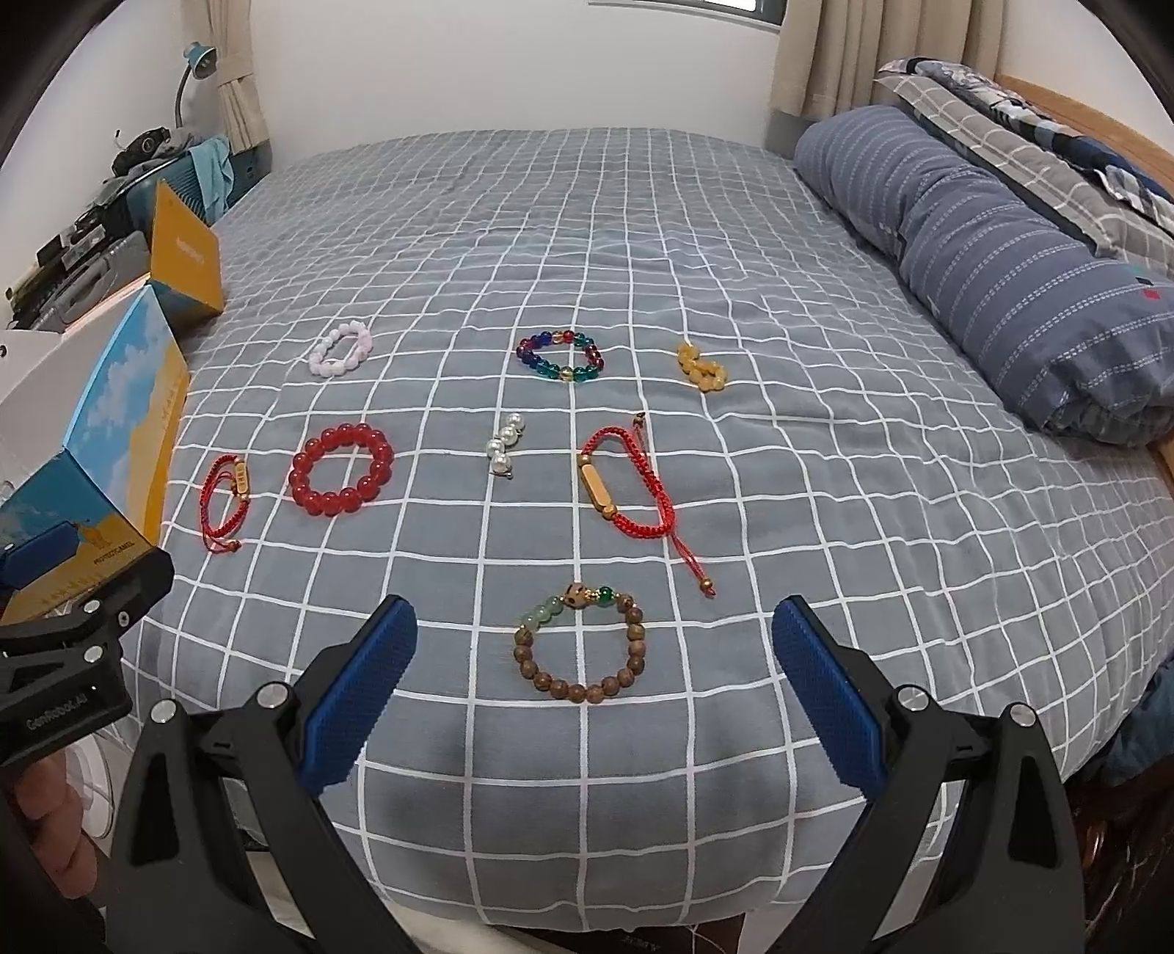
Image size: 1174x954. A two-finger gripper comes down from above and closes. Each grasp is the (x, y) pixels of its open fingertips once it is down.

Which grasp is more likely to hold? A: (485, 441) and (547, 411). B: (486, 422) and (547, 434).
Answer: B

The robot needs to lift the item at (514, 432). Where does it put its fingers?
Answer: [[491, 424], [539, 432]]

